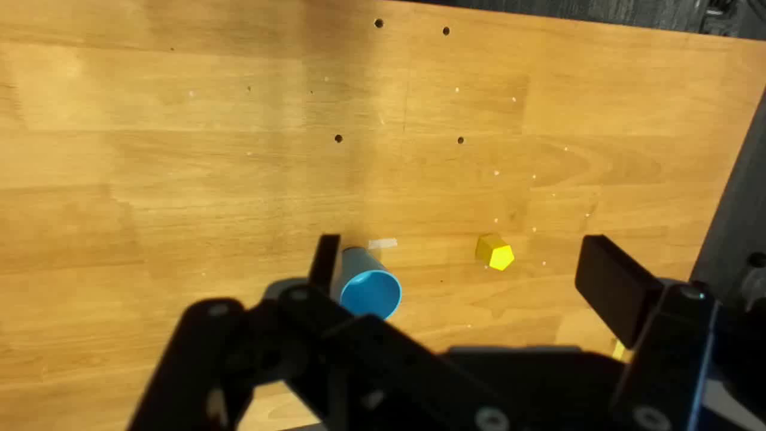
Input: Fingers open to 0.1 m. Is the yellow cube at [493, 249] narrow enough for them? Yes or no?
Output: yes
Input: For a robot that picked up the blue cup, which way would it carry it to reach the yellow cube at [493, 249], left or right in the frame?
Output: right
